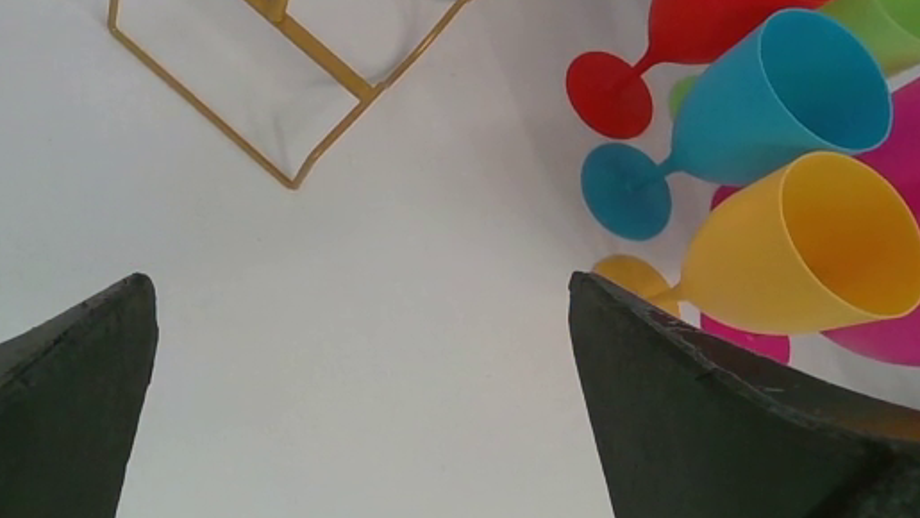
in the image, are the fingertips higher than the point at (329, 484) Yes.
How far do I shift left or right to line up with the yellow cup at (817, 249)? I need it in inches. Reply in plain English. Measured sideways from the fingers, the position of the yellow cup at (817, 249) is 9.4 in to the right.
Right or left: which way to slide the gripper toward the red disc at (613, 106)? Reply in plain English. The lateral correction needed for the red disc at (613, 106) is to the right.
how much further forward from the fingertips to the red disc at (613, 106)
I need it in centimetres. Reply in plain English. For the fingertips to be even with the red disc at (613, 106), the arm must advance 30.8 cm.
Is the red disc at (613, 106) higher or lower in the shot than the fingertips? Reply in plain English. The red disc at (613, 106) is higher in the shot.
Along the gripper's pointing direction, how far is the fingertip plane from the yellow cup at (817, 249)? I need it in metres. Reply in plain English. To be level with the yellow cup at (817, 249), the gripper must still advance 0.134 m.
